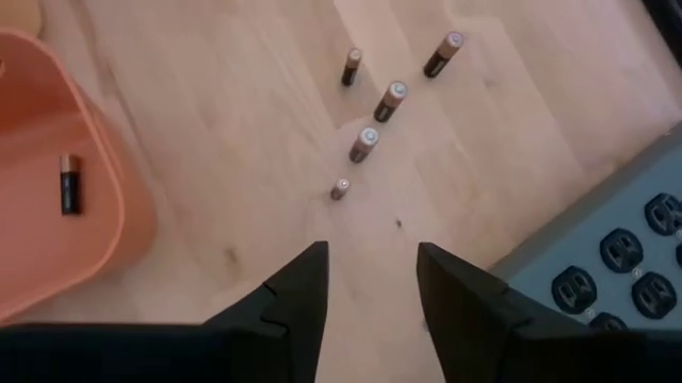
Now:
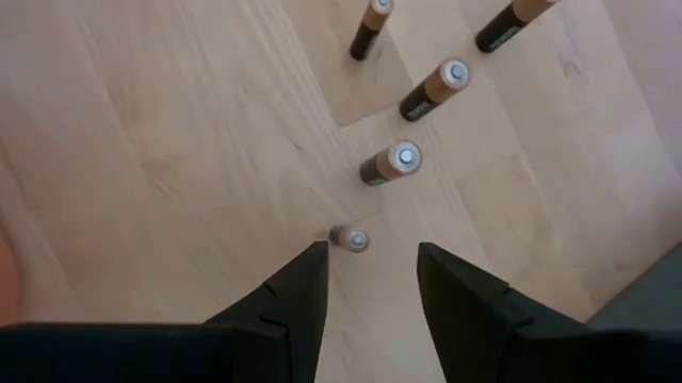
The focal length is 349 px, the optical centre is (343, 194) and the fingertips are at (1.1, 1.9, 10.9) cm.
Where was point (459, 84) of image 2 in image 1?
[400, 95]
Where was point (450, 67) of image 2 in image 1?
[394, 86]
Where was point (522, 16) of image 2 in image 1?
[445, 55]
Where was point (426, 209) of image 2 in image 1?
[393, 178]
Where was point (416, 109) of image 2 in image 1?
[381, 113]
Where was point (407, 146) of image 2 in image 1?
[370, 130]
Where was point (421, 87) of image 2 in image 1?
[383, 99]
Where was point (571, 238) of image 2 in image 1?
[495, 196]
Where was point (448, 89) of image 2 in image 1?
[395, 99]
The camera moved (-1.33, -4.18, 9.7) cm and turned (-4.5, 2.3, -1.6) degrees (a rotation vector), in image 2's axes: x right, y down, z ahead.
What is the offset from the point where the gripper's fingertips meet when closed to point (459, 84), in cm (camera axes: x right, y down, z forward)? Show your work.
Same point in image 1: (400, 95)
Lens distortion: small
Without the rotation = (400, 95) rotated by (4.5, -2.3, 1.6) degrees = (390, 67)
Disparity in x = 390 - 459 = -69 px
Pixels from centre = 390 - 343 = 47 px
Depth = (focal length · move right - pixels from centre · move ahead) / disparity = (349 · (-1.33) - 47 · 9.7) / (-69) = (-464.17 - 455.9) / (-69) = -920.07 / (-69) = 13.3 cm
Right of the camera = (x - centre x) · depth / focal length = (459 - 343) · 13.3 / 349 = 4.4 cm
Down from the camera = (y - centre y) · depth / focal length = (84 - 194) · 13.3 / 349 = -4.2 cm
From the fingertips = (right, down, depth) - fingertips = (4.4, -4.2, 13.3) - (1.1, 1.9, 10.9) = (3.3, -6.1, 2.4) cm
Between the fingers? no
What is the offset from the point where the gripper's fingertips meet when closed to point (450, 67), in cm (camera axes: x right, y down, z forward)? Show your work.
Same point in image 1: (394, 86)
Lens distortion: small
Without the rotation = (394, 86) rotated by (4.5, -2.3, 1.6) degrees = (384, 57)
Disparity in x = 384 - 450 = -66 px
Pixels from centre = 384 - 343 = 41 px
Depth = (focal length · move right - pixels from centre · move ahead) / disparity = (349 · (-1.33) - 41 · 9.7) / (-66) = (-464.17 - 397.7) / (-66) = -861.87 / (-66) = 13.1 cm
Right of the camera = (x - centre x) · depth / focal length = (450 - 343) · 13.1 / 349 = 4.0 cm
Down from the camera = (y - centre y) · depth / focal length = (67 - 194) · 13.1 / 349 = -4.8 cm
From the fingertips = (right, down, depth) - fingertips = (4.0, -4.8, 13.1) - (1.1, 1.9, 10.9) = (2.9, -6.7, 2.2) cm
Between the fingers? no
